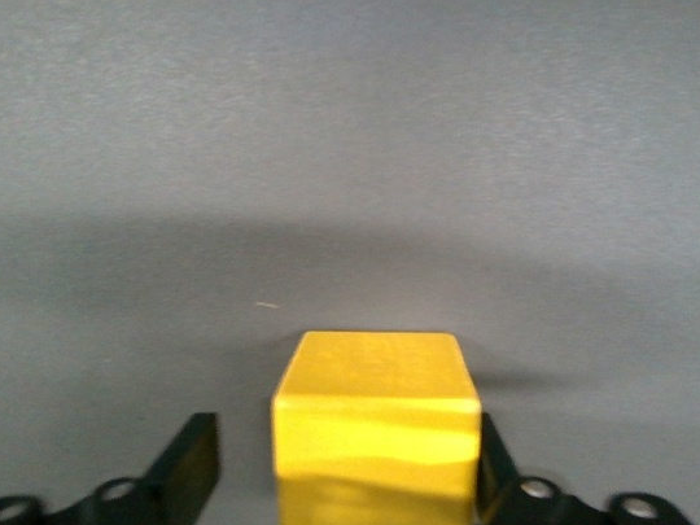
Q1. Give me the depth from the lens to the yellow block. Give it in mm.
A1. It's roughly 116 mm from the lens.

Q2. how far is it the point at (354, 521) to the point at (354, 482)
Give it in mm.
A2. Just about 10 mm.

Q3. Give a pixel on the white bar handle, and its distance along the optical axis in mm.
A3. I can't tell, because I don't see any white bar handle.

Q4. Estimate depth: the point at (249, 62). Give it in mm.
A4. Looks like 152 mm.

